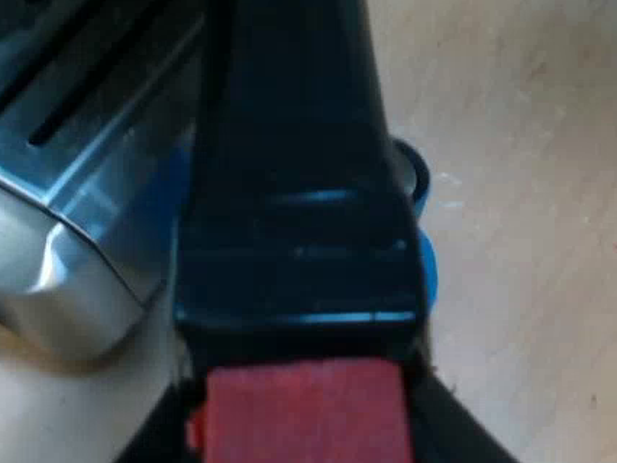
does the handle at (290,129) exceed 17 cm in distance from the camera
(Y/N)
N
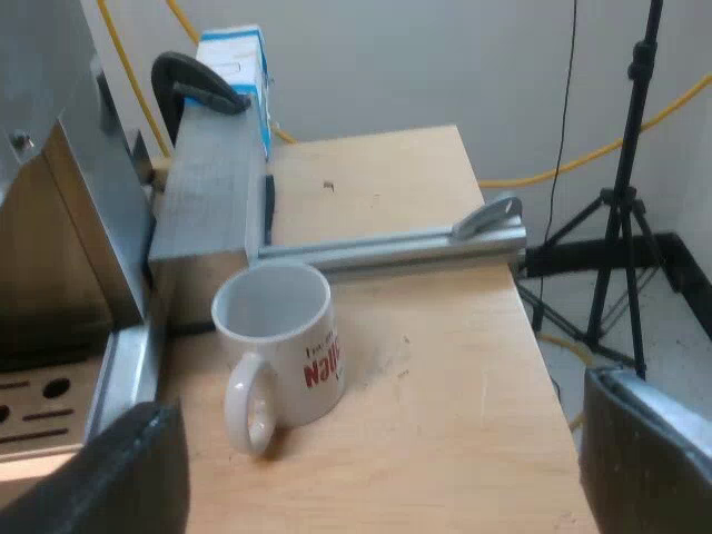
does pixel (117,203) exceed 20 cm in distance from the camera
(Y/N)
Y
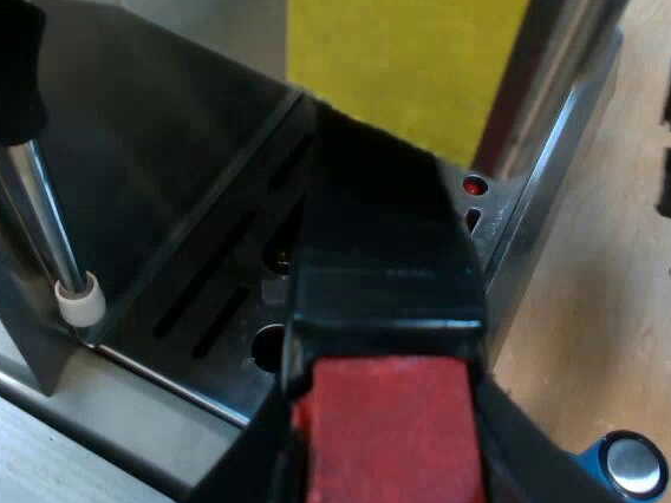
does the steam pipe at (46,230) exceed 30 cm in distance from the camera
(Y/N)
N
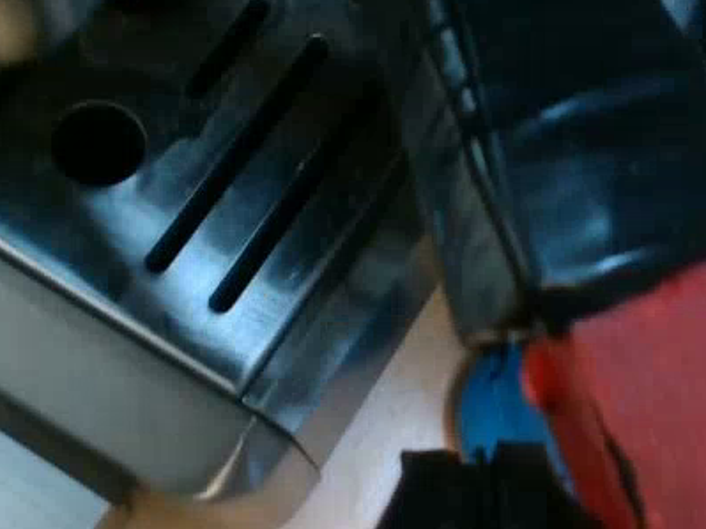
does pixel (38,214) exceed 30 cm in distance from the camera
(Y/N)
N
